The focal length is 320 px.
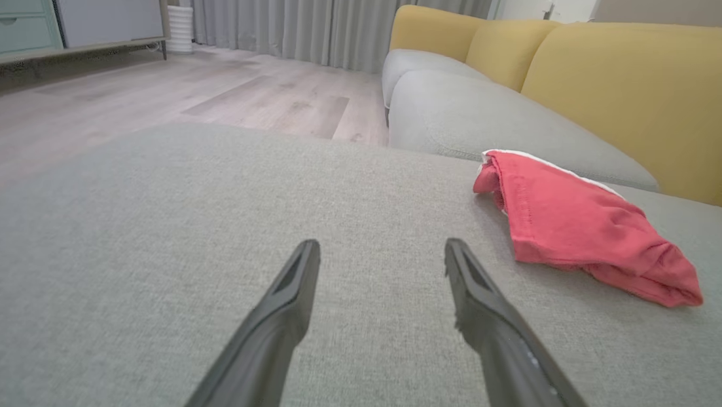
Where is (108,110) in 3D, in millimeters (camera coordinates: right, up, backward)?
(-1115, 411, -1473)

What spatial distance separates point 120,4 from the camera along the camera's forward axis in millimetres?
2025

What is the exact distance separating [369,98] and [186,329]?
2406 millimetres

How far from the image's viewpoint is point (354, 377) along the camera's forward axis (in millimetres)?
158

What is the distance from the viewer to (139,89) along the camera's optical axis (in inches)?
70.81

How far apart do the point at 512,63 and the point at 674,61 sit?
98.2cm

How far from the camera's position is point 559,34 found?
1.309 metres

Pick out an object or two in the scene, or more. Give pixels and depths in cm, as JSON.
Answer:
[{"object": "yellow backrest", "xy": [649, 91], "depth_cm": 79.0}]

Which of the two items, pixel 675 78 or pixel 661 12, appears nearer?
pixel 675 78

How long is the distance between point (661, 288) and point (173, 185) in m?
0.400

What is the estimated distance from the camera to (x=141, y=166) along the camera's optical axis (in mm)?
319

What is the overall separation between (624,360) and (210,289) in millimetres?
255

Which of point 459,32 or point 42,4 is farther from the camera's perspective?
point 459,32

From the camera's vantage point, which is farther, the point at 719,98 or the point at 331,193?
the point at 719,98

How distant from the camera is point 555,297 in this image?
213 millimetres

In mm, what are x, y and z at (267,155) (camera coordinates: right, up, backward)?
(-104, 54, -369)

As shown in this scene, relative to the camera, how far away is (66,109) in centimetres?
141.9

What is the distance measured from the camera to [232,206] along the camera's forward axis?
10.45 inches
